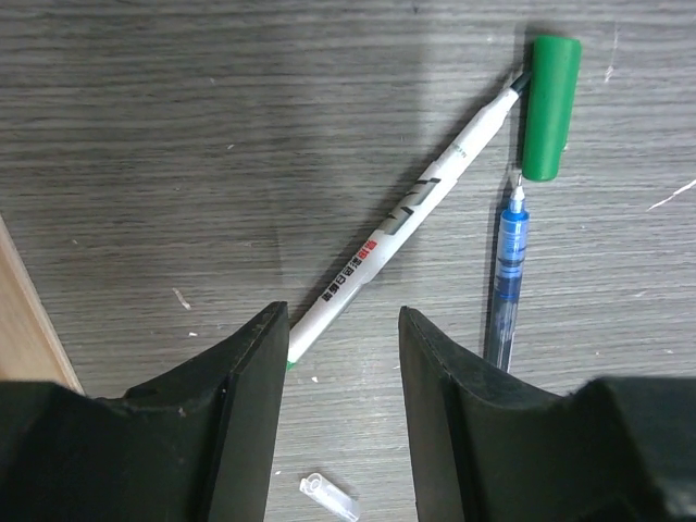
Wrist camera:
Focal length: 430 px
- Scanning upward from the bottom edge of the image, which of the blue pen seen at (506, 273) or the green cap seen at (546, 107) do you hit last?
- The green cap
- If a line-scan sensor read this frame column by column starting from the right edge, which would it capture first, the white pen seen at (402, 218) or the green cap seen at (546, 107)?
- The green cap
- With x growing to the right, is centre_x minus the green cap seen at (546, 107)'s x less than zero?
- Yes
